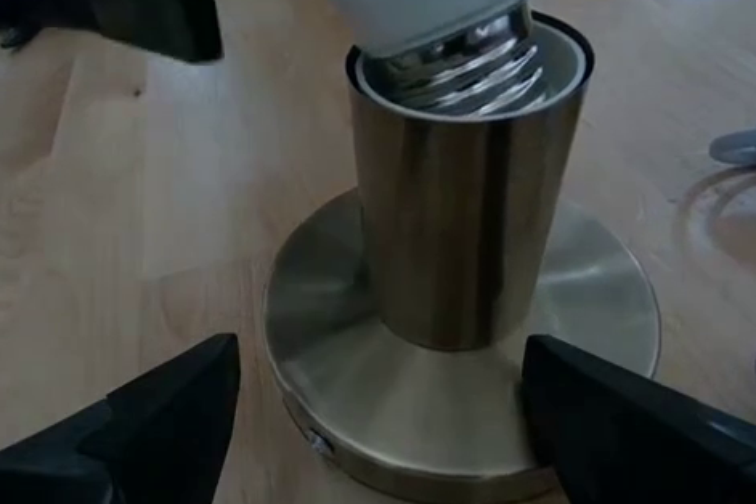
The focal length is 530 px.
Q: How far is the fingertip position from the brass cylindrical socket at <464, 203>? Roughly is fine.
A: Close to 4 cm.
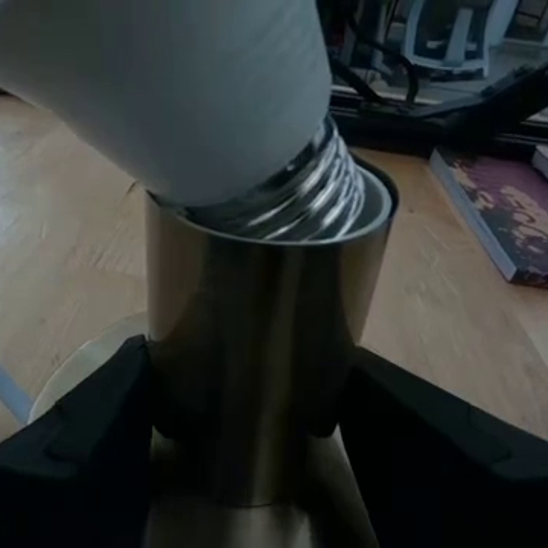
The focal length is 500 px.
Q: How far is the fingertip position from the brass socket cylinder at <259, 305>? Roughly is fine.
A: Close to 4 cm.
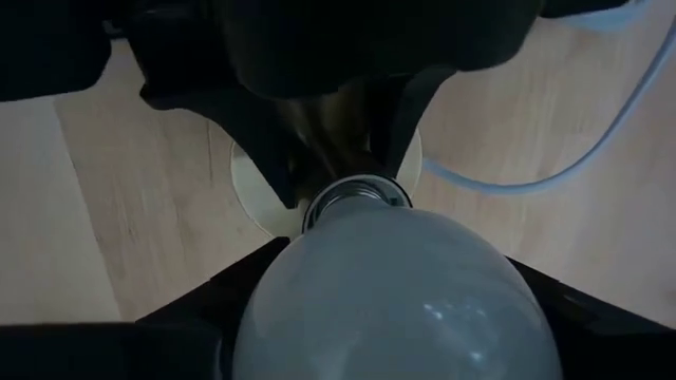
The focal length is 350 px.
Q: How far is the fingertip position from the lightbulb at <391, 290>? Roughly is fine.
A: Close to 5 cm.
